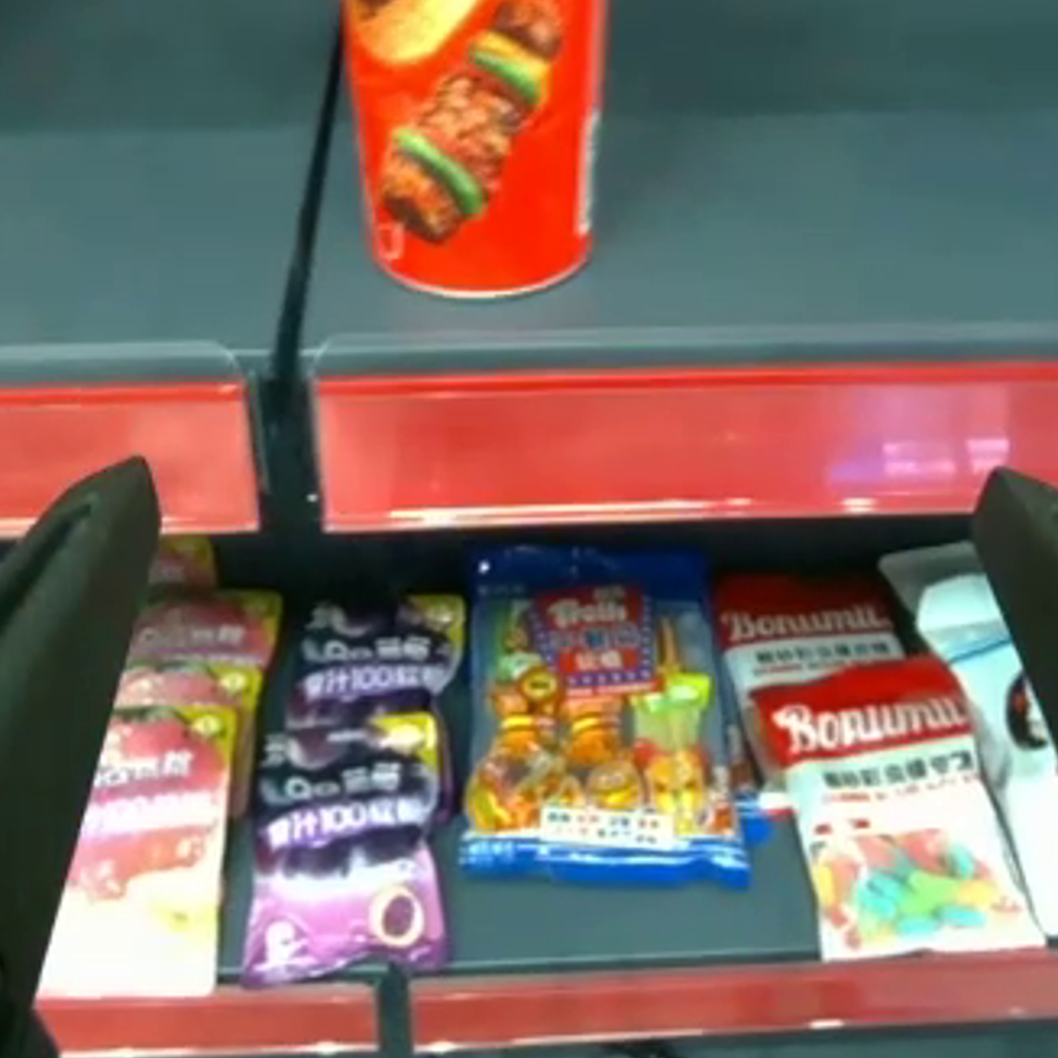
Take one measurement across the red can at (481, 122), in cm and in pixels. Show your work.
Physical span ≈ 6.1 cm
Edges: (357, 122), (596, 122)
Apparent span = 596 − 357 = 239 px
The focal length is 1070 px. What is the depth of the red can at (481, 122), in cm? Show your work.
Distance from the camera = focal length × physical span / apparent span = 1070 × 6.1 / 239 = 27.3 cm
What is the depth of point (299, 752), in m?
0.647
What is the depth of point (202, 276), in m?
0.302
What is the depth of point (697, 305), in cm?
28.6
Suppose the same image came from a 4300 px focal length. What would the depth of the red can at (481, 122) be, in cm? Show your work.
Distance from the camera = focal length × physical span / apparent span = 4300 × 6.1 / 239 = 109.7 cm
